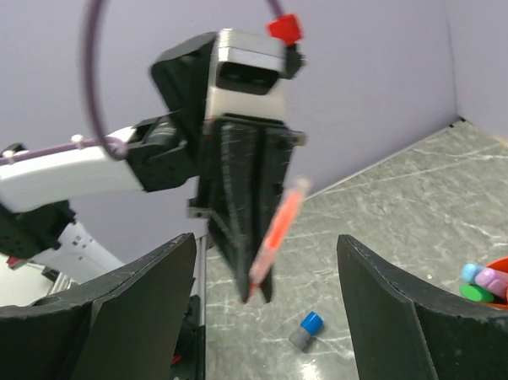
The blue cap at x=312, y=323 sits 44.4 cm from the gripper's fingertips.
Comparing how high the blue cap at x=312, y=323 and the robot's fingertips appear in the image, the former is lower.
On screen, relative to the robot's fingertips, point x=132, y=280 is lower.
